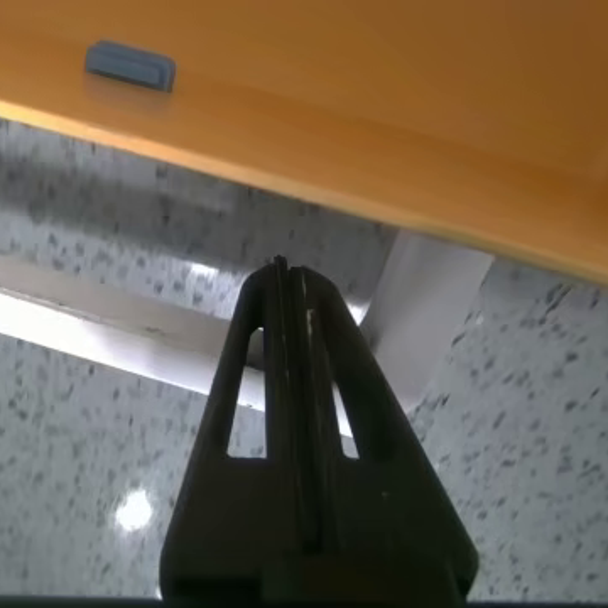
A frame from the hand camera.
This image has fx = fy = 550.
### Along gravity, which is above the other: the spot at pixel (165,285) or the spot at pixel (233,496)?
The spot at pixel (233,496)

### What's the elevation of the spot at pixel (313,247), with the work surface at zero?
0.0 inches

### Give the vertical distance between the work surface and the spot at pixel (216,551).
3.6 inches

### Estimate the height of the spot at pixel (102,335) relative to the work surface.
1.3 inches

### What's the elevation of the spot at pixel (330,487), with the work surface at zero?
3.1 inches

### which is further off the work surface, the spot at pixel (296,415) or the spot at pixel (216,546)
The spot at pixel (216,546)

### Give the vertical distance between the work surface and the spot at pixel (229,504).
3.3 inches

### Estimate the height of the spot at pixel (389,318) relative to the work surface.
0.7 inches

